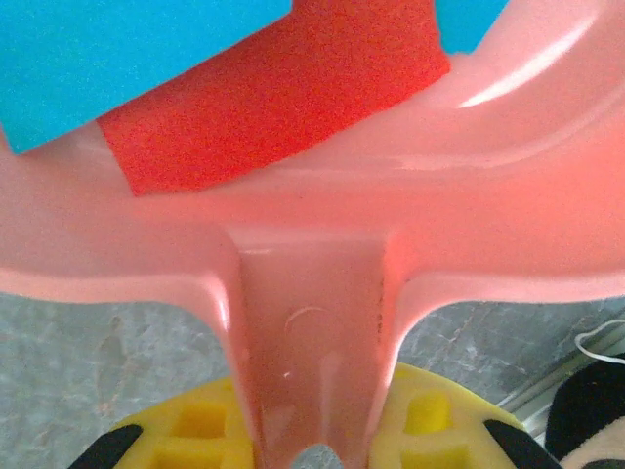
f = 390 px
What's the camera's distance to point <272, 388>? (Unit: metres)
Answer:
0.071
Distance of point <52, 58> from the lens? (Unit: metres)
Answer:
0.060
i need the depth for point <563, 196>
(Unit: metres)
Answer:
0.063
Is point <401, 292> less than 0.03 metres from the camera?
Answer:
No
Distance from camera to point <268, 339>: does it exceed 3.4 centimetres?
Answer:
Yes
